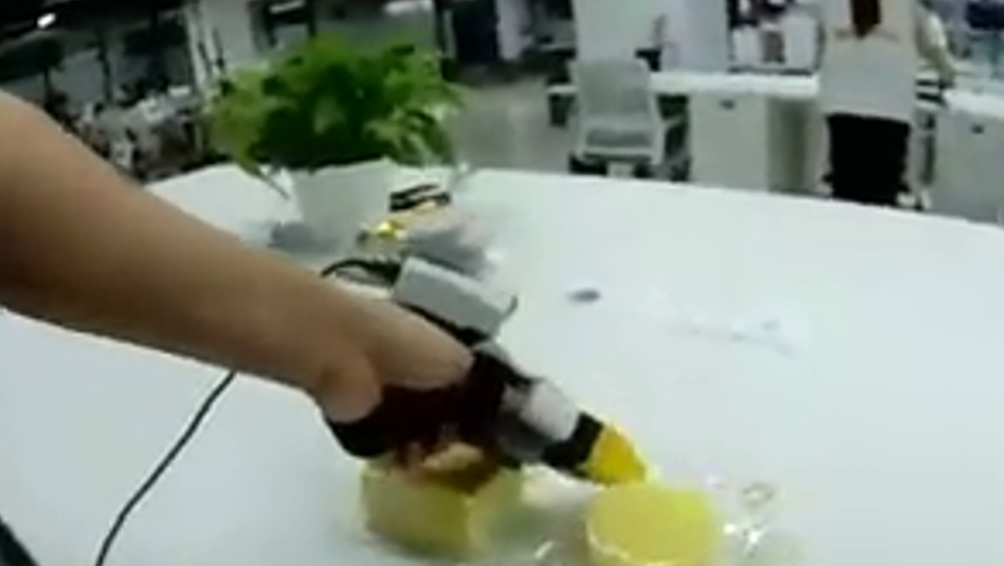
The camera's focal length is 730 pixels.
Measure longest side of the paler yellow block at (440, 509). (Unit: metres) 0.096 m
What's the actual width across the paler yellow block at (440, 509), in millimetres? 62 mm
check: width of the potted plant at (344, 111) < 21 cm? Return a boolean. false
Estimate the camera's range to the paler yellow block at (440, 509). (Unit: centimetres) 42.3 cm
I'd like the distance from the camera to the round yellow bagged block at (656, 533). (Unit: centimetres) 36.3 cm
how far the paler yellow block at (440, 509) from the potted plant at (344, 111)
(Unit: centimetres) 69.2 cm
